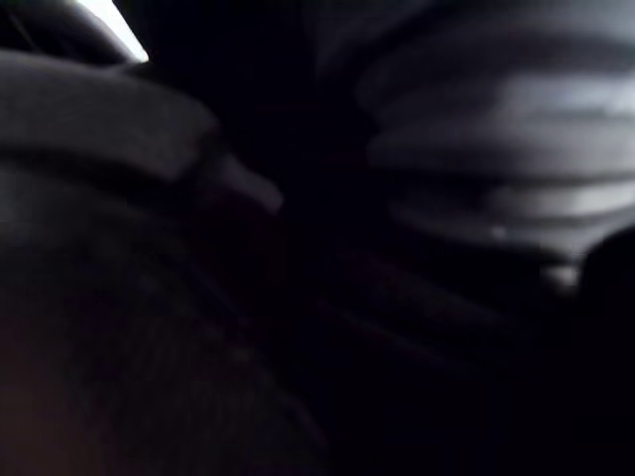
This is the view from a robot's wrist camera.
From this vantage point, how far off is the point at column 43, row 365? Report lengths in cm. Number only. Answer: 5.7
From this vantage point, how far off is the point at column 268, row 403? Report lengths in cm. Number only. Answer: 6.3
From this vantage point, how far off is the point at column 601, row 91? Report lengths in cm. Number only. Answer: 6.7
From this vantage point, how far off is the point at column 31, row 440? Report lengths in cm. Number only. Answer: 7.7
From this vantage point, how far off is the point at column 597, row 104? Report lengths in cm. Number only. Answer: 6.8
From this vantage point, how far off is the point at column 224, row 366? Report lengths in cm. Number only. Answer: 6.7
